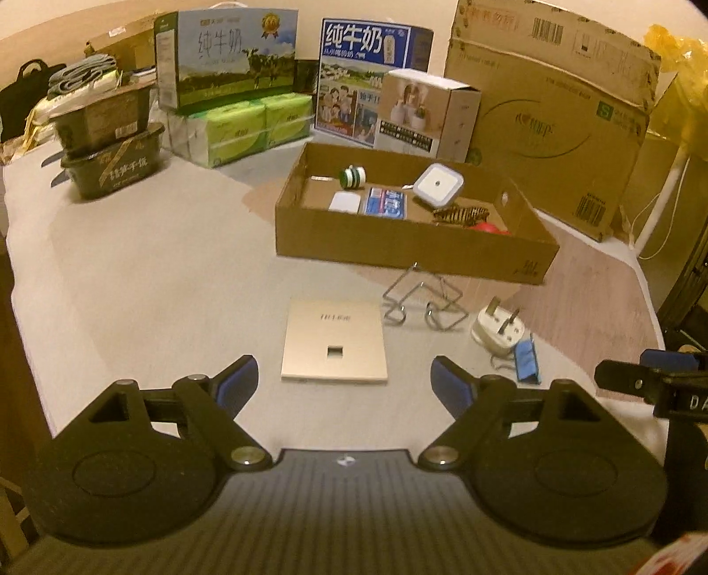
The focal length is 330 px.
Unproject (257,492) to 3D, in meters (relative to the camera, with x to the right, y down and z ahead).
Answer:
(-0.016, 0.038, 0.049)

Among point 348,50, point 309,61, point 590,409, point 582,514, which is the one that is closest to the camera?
point 582,514

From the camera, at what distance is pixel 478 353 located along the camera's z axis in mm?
294

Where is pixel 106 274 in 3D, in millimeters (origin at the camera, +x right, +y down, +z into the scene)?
(-282, -8, 316)

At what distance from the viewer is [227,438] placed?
0.065 meters

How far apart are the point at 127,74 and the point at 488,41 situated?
1.220 metres

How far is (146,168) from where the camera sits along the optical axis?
490mm

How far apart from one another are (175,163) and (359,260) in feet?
1.427

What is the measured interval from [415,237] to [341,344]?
14.0 cm

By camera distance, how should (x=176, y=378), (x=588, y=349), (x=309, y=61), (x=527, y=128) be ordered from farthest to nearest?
(x=309, y=61) > (x=527, y=128) > (x=588, y=349) > (x=176, y=378)

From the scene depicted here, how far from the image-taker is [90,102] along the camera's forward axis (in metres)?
0.345

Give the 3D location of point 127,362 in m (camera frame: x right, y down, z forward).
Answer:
(-0.194, 0.073, 0.241)

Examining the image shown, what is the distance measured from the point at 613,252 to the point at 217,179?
0.735 meters

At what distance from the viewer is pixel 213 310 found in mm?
300

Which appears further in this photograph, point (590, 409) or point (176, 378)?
point (176, 378)

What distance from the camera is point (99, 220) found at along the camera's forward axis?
39.4 centimetres

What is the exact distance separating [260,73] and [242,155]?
0.183 m

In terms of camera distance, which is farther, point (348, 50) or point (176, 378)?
point (348, 50)

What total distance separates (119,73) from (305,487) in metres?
1.327

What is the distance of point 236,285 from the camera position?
328 mm

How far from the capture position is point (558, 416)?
69mm

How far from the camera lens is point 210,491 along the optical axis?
47mm

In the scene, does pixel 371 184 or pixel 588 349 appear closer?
pixel 588 349
